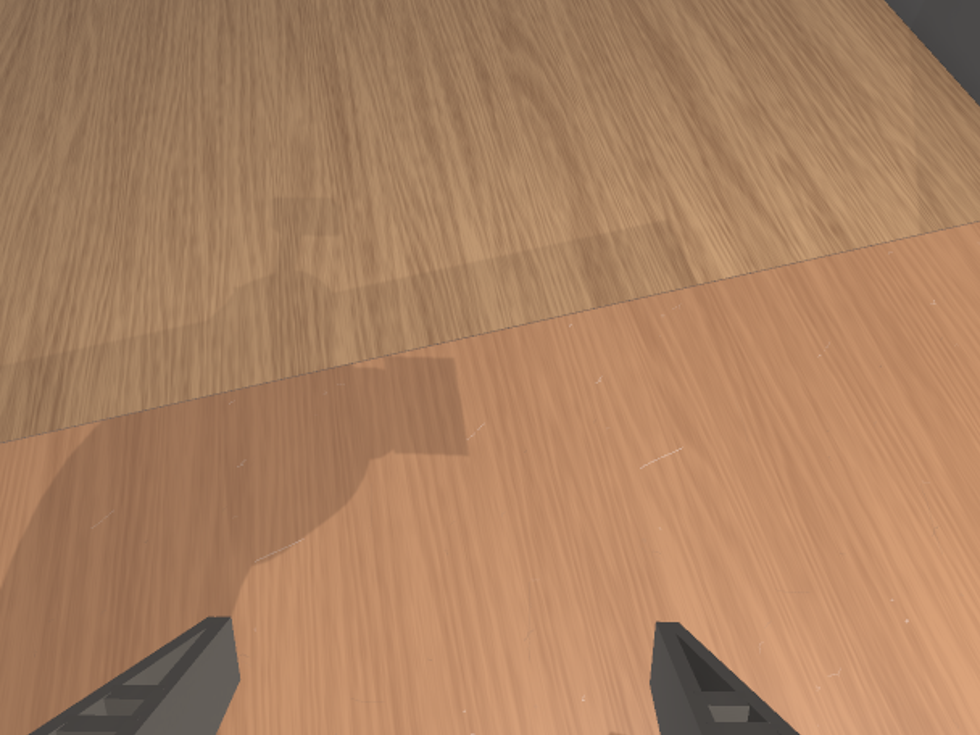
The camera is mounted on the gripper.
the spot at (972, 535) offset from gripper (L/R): Right by 0.221 metres.
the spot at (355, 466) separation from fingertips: 0.233 metres.
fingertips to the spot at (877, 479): 0.275 metres.
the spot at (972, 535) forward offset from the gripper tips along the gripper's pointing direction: 0.168 metres.
